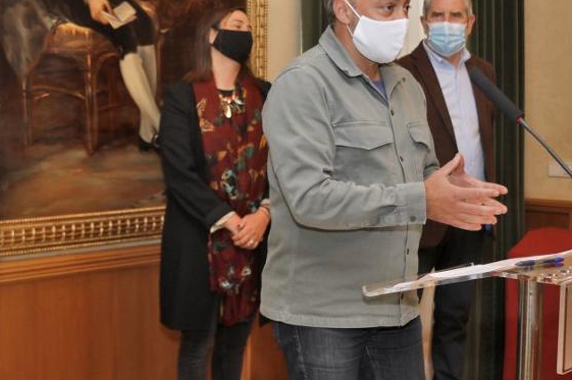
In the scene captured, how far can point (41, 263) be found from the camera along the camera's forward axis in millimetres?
2968

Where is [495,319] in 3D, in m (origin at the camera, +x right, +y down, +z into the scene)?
(1.00, 0.62, 4.73)

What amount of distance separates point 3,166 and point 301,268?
128 cm

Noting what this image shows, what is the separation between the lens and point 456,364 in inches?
141

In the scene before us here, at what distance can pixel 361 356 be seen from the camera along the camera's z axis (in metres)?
2.07

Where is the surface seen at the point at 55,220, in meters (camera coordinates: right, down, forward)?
(-0.76, 0.10, 2.99)

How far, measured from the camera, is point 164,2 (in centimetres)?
331

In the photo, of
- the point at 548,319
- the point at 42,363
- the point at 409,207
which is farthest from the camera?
the point at 548,319

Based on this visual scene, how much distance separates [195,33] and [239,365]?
1.23m

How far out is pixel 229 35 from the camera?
2.96 m

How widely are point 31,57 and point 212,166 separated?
0.69 m

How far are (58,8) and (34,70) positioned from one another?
229 mm

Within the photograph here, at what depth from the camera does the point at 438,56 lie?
3373mm

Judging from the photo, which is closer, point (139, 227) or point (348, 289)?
point (348, 289)

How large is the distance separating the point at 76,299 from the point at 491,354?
2.34 m

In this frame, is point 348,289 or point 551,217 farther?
point 551,217

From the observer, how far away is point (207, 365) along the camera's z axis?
3171 mm

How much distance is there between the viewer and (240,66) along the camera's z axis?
3.07 meters

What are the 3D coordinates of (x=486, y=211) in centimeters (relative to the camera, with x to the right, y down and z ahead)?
(34, 3, 167)

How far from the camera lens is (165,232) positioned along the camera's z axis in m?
2.94

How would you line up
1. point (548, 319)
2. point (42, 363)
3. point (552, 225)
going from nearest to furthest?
point (42, 363)
point (548, 319)
point (552, 225)

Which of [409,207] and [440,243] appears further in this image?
[440,243]

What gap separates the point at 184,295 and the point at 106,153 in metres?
0.62
